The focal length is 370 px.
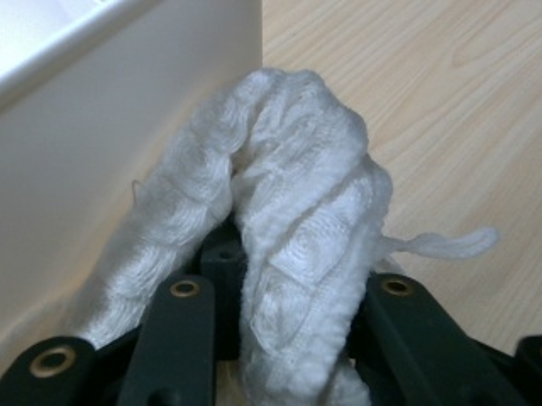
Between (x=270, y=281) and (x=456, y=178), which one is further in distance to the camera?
(x=456, y=178)

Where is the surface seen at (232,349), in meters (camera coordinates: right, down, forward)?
(-0.008, 0.032, 0.080)

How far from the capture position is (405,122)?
23.1 centimetres

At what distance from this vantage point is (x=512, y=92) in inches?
9.38

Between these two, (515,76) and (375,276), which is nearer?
(375,276)

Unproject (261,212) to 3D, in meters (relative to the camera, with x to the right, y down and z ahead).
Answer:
(-0.002, 0.002, 0.079)

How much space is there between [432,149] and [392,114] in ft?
0.116

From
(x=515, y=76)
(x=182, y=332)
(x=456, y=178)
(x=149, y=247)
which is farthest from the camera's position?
(x=515, y=76)

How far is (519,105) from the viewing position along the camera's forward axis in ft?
0.758

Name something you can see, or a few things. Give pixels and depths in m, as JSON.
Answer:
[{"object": "bunched white cloth", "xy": [304, 193], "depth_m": 0.077}]

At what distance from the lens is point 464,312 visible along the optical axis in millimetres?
166

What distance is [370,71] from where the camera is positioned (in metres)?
0.262

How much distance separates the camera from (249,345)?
0.074 m

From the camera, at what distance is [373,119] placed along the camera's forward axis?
235mm

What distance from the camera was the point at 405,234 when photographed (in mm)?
189

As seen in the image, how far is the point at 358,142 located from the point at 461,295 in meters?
0.123

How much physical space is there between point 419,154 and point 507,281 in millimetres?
79

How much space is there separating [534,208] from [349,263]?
0.163 metres
